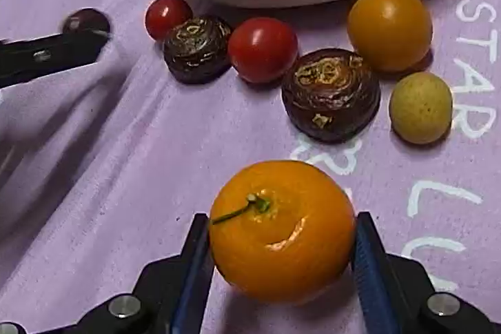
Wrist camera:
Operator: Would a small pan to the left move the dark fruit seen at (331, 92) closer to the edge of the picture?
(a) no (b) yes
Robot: b
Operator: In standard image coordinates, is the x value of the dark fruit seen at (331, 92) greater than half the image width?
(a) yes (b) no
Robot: a
